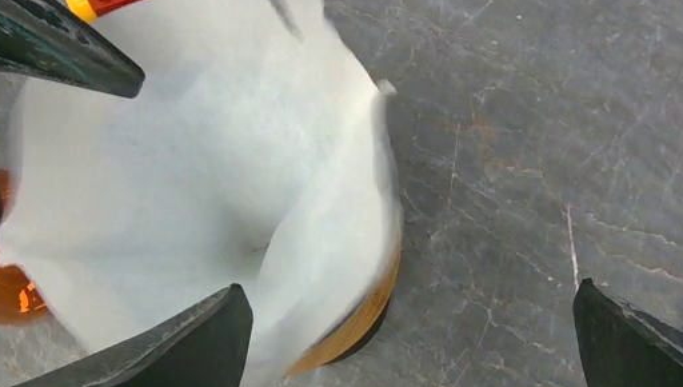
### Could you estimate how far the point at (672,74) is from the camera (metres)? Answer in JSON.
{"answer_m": 0.379}

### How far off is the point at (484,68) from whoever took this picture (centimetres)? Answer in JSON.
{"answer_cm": 39.0}

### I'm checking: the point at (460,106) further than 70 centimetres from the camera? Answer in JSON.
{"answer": false}

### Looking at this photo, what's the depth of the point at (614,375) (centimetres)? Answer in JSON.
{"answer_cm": 11.2}

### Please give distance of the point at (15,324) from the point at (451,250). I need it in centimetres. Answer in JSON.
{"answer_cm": 26.6}

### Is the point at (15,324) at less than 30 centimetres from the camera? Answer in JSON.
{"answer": false}

